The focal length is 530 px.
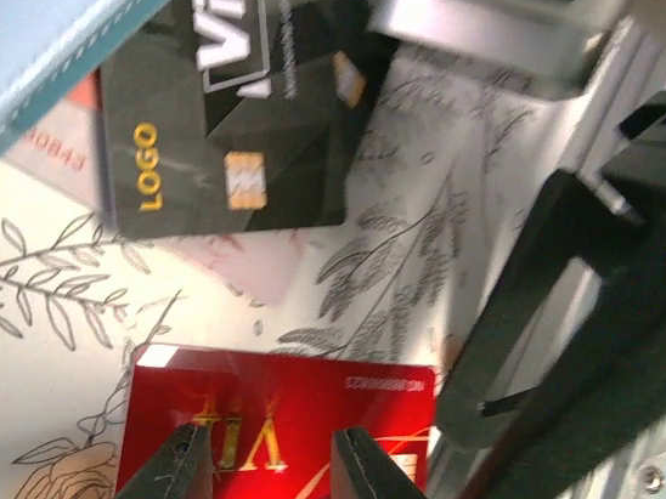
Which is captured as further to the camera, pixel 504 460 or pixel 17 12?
pixel 504 460

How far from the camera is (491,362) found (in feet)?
0.49

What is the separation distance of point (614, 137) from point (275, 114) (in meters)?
0.16

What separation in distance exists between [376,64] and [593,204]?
6.2 cm

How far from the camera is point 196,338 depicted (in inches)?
4.01

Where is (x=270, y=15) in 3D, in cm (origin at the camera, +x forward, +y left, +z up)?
(11.1, 1.3, 4.9)

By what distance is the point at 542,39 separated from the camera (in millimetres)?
92

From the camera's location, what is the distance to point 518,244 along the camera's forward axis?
145mm

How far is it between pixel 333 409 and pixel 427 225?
5.5 centimetres

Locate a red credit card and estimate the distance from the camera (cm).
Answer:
[282, 400], 11.5 cm

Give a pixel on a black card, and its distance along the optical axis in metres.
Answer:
(232,134), 0.105 metres

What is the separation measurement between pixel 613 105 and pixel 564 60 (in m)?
0.14

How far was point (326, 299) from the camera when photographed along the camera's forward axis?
123 millimetres

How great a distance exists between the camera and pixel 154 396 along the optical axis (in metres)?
0.10

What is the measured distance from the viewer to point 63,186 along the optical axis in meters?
0.09

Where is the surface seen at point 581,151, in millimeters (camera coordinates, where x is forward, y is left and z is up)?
(200, -87, 35)

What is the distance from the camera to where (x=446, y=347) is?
0.15 m

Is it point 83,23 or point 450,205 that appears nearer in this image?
point 83,23

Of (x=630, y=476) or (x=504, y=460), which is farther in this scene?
(x=630, y=476)
